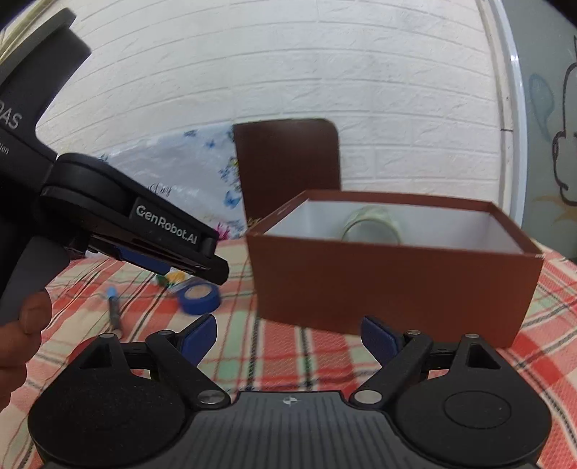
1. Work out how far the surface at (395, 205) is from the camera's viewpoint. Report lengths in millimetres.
355 mm or so.
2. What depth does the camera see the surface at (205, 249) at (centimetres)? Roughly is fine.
Close to 12 cm.
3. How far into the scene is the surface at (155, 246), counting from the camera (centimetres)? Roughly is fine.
About 10 cm from the camera.
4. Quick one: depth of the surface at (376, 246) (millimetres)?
Depth: 202 mm.
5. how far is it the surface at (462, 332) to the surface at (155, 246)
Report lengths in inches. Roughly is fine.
About 10 in apart.
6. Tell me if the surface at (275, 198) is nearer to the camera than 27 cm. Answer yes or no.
No.
